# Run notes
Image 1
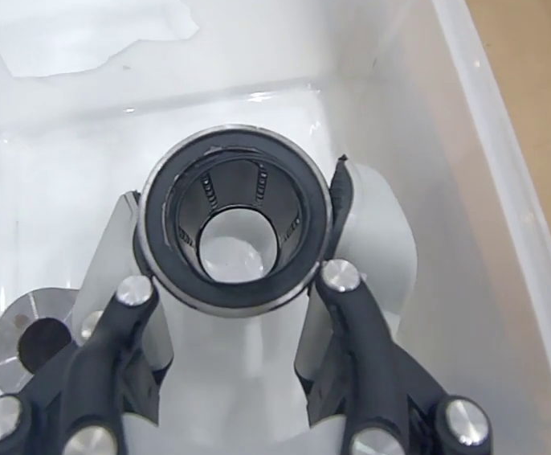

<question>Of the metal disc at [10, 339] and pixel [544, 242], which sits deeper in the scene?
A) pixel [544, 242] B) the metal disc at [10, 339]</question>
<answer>B</answer>
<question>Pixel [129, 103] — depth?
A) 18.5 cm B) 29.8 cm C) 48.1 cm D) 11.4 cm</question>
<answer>A</answer>
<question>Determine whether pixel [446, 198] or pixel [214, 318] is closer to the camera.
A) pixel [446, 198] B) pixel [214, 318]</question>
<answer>A</answer>
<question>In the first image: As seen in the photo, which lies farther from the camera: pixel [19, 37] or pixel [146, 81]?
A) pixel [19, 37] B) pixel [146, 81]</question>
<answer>B</answer>
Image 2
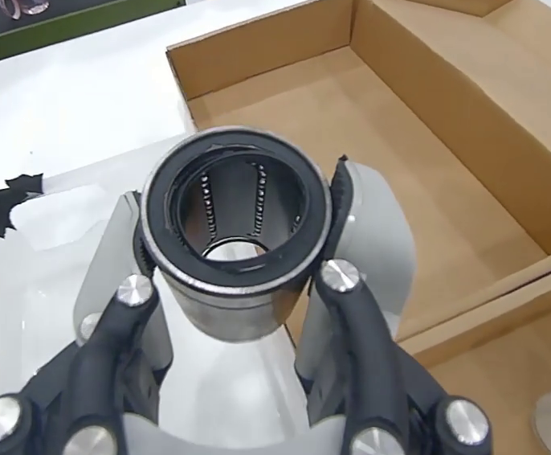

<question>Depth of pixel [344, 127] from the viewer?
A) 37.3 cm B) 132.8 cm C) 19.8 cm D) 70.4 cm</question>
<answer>A</answer>
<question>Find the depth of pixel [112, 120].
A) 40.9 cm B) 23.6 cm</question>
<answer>A</answer>
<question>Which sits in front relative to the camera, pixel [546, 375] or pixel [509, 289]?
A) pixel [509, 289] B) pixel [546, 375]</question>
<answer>A</answer>
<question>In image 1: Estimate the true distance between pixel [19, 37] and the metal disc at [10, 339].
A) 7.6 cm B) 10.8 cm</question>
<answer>B</answer>
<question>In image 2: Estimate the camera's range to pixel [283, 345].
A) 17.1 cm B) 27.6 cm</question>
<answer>B</answer>
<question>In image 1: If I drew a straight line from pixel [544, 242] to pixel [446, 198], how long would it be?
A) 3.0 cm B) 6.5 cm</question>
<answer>A</answer>
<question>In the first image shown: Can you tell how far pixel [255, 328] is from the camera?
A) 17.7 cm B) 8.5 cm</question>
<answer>A</answer>
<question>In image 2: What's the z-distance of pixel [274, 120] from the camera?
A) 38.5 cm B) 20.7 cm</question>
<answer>A</answer>
